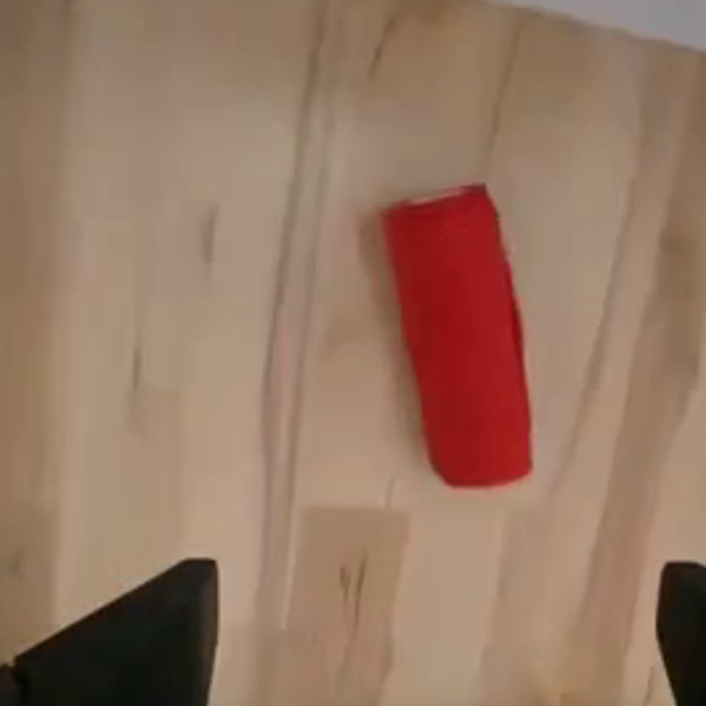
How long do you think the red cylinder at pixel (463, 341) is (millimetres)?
107 mm
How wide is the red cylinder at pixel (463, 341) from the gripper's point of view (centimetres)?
4.3 cm
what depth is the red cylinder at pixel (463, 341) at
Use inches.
11.8 in
